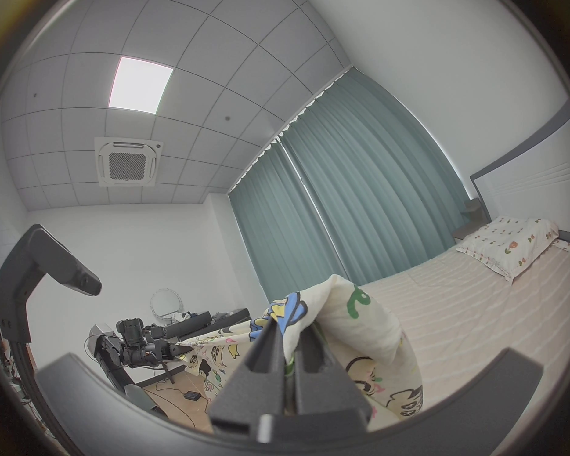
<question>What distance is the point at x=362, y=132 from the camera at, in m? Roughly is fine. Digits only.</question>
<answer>1.6</answer>
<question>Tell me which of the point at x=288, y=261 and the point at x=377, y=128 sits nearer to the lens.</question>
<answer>point at x=377, y=128</answer>
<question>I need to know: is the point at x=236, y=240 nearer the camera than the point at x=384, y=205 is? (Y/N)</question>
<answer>N</answer>
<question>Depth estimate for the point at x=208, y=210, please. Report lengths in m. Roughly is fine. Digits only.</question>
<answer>3.1</answer>
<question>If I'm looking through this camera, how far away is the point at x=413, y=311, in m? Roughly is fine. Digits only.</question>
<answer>0.6</answer>
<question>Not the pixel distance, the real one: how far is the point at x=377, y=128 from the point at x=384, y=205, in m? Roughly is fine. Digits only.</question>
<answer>0.9</answer>
